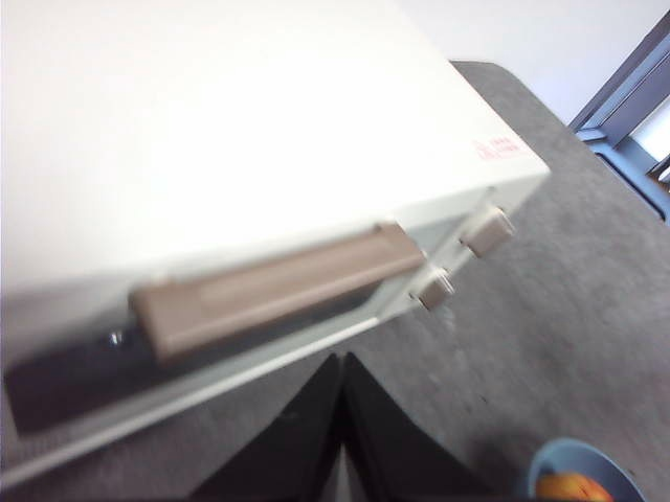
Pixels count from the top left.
Which way, right or left, should the blue bowl at (561,455) be shifted to be centred horizontally in the image?
left

To move away from the blue bowl at (561,455), should the gripper go up or down in the image?
up

If the gripper heads right from where it is now, is it moving toward the apple at (566,485)? Answer yes or no.
yes

